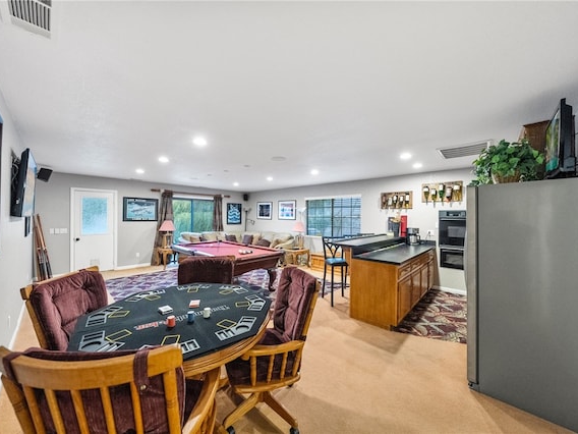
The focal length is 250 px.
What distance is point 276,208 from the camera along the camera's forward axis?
8435 millimetres

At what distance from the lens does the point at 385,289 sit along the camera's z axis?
330 cm

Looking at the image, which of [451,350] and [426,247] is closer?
[451,350]

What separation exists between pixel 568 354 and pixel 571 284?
0.48m

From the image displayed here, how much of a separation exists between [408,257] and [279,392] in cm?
253

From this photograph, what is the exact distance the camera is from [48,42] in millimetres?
1366

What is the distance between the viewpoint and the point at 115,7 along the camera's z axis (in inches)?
44.9

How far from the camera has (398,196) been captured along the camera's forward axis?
222 inches

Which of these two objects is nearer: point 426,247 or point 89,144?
point 89,144

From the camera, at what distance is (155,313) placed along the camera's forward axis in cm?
175

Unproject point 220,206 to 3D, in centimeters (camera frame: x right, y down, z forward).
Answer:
(-234, -37, 845)

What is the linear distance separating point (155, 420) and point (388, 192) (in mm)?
5809

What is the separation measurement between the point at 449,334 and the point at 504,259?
1592 millimetres

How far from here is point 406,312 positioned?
352cm

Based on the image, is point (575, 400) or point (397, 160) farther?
point (397, 160)

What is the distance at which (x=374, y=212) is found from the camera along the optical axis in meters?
6.07

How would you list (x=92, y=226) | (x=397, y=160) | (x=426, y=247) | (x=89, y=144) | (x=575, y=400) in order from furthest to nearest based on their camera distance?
(x=92, y=226), (x=426, y=247), (x=397, y=160), (x=89, y=144), (x=575, y=400)

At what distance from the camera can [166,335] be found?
1.44 metres

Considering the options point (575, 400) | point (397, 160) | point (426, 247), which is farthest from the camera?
point (426, 247)

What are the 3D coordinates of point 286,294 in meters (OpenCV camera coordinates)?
(-0.02, 0.64, 2.08)

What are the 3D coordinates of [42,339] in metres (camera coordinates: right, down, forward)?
(-1.50, 0.74, 1.47)

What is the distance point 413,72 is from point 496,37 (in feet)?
1.39

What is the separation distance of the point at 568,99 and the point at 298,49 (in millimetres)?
2316
